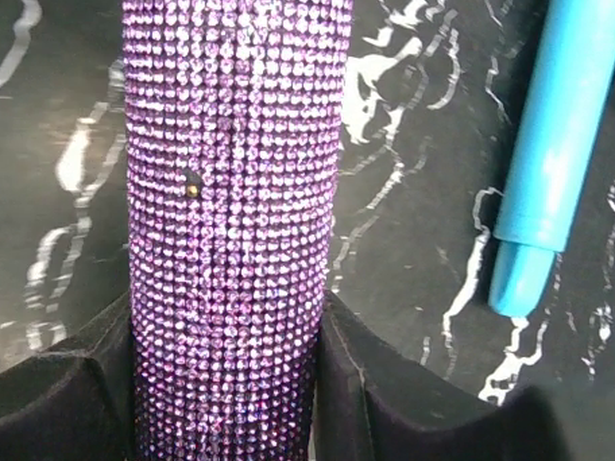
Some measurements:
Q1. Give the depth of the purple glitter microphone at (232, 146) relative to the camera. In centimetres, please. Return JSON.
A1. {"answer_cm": 9.1}

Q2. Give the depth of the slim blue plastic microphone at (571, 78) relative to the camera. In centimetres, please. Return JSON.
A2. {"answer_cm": 27.9}

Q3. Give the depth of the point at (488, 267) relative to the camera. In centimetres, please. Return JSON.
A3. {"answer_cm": 30.8}

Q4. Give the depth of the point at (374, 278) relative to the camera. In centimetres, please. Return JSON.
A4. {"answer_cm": 28.7}

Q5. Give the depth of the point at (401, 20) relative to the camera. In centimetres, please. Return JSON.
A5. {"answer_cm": 28.2}

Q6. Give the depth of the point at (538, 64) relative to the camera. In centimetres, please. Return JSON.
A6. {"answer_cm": 29.1}

